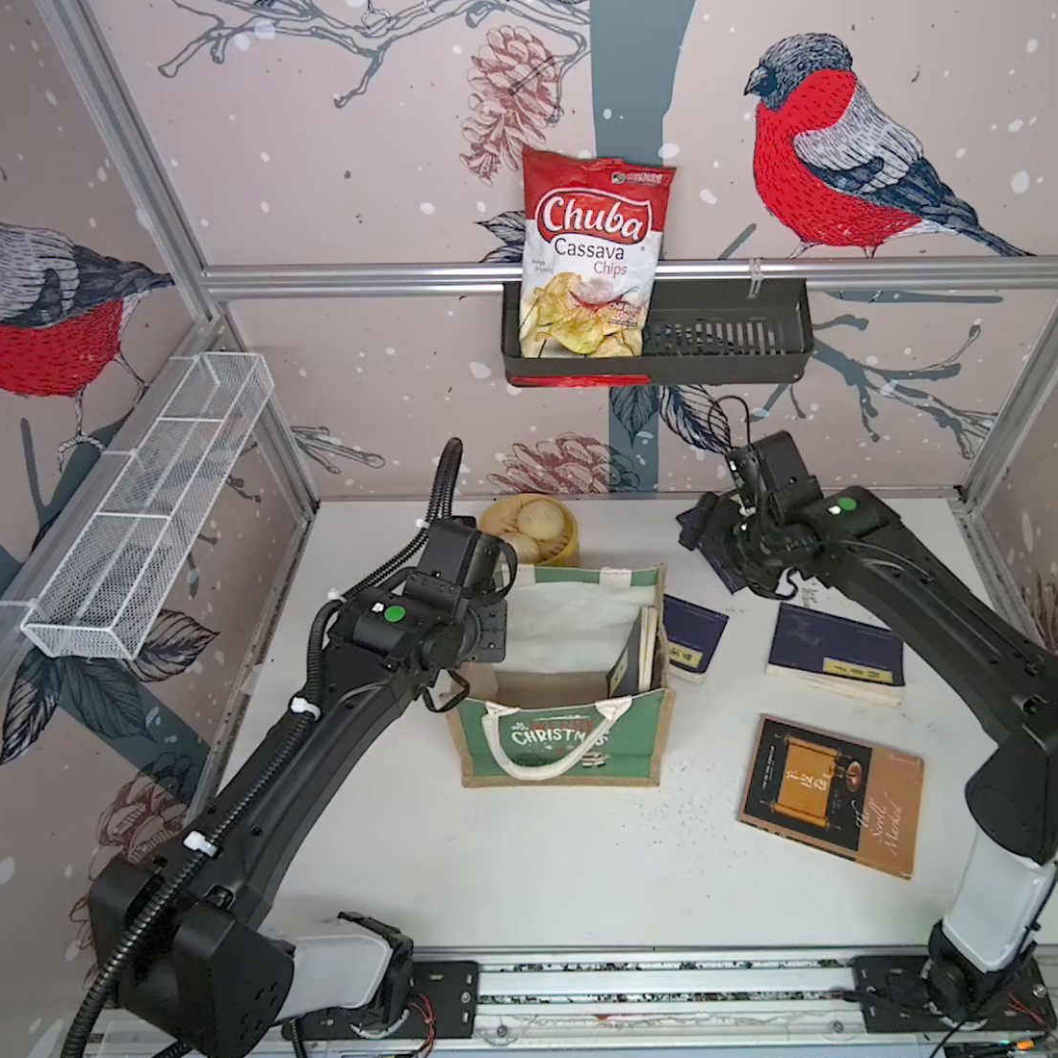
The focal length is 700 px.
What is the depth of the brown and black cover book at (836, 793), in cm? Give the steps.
Endpoints: (820, 850), (851, 736)
Physical span ≈ 15.3 cm
Apparent span = √((851 - 820)² + (850 - 736)²) = 118 px
Distance = focal length × physical span / apparent span = 700 × 15.3 / 118 = 90.8 cm
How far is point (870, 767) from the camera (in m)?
0.894
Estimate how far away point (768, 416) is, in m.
1.170
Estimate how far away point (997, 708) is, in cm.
48.7
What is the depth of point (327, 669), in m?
0.500
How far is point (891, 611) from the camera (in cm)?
55.6
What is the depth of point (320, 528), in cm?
122.6
